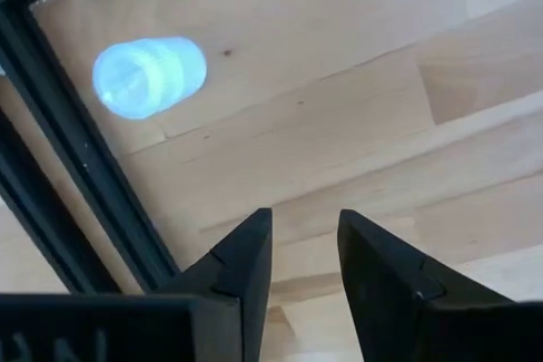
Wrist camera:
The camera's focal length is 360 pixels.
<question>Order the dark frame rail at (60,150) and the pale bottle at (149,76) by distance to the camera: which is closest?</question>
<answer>pale bottle</answer>
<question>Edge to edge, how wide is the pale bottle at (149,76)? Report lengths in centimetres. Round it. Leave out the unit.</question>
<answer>3</answer>
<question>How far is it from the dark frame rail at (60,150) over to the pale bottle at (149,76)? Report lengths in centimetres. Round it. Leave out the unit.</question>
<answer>10</answer>
